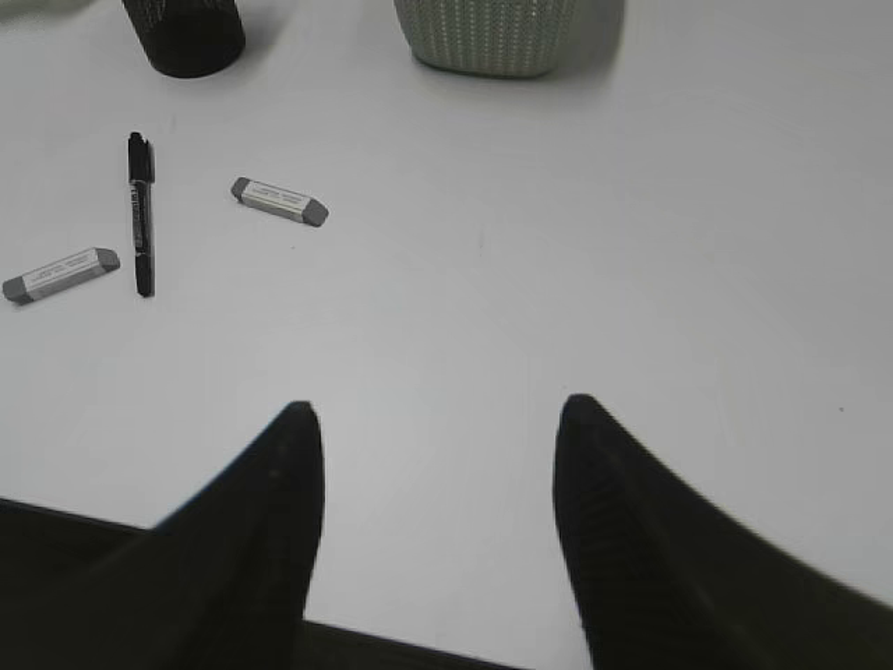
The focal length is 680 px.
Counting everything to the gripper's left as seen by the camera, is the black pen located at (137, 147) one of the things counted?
yes
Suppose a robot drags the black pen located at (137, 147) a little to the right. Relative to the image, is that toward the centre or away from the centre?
toward the centre
